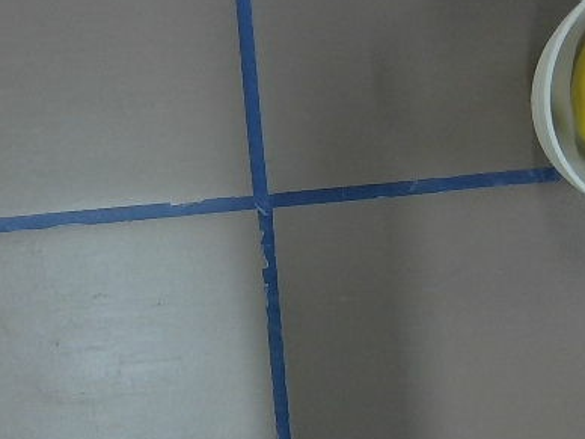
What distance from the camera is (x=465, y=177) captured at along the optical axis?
488 millimetres

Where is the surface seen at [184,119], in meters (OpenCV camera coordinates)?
(-0.072, -0.067, 0.466)

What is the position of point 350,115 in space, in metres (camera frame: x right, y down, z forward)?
(0.039, -0.070, 0.475)

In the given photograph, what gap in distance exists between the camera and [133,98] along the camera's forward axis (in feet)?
1.513

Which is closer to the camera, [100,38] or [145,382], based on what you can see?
[100,38]

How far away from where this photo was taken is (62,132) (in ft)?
1.507

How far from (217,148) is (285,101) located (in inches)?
2.17

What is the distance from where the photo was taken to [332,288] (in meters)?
0.489

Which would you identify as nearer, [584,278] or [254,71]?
[254,71]

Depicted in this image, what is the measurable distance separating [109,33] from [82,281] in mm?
167

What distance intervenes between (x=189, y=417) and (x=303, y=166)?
195 mm

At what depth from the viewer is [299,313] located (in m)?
0.489

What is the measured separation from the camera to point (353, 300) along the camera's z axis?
0.491 meters

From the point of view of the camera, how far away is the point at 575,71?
0.458m

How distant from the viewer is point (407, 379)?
1.647 feet

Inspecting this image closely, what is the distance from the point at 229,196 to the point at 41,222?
0.422 feet

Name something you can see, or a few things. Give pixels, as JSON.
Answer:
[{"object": "bowl", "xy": [555, 127]}]
